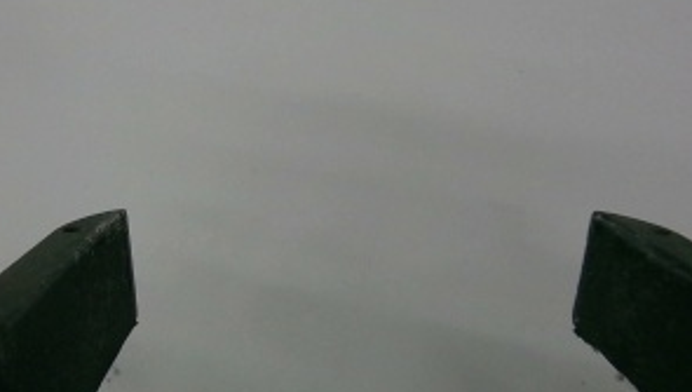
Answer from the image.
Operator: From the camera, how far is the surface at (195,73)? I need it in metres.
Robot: About 0.180 metres
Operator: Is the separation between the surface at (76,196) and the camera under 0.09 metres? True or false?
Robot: False
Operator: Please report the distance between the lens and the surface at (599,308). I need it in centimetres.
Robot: About 9.0 centimetres
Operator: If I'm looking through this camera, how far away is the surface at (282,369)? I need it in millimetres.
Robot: About 123 millimetres
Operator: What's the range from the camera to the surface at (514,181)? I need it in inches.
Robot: About 6.2 inches
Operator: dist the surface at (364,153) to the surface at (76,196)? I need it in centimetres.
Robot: About 8.9 centimetres
